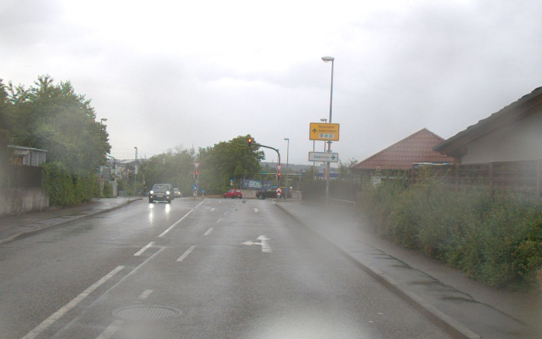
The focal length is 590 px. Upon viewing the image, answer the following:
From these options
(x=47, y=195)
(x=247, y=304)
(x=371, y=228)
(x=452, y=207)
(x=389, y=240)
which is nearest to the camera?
(x=247, y=304)

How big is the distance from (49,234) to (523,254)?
1287cm

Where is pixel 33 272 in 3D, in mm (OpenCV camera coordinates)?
(-3872, 1598, 9596)

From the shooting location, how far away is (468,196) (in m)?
12.2

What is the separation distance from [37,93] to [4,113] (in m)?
6.92

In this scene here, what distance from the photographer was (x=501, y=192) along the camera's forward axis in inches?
461

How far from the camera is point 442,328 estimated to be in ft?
20.7

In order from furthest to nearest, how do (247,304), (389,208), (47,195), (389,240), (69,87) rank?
(69,87) → (47,195) → (389,208) → (389,240) → (247,304)

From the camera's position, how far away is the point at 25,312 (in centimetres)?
673

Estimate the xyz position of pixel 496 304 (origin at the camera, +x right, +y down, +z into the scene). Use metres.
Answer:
(2.67, 1.53, 7.03)

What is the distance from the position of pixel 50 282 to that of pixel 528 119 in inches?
479

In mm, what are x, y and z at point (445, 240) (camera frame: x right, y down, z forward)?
(3378, 1310, 11533)

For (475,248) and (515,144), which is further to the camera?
(515,144)

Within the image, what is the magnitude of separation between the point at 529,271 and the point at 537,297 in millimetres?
320

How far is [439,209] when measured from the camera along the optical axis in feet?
38.5

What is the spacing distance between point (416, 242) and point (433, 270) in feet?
11.8

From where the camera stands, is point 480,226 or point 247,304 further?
point 480,226

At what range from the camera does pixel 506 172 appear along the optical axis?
1166cm

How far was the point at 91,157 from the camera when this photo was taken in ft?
112

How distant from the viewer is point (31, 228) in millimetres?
17145

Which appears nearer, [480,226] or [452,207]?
[480,226]

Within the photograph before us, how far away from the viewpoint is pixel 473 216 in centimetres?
1097

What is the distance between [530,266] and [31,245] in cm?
1046
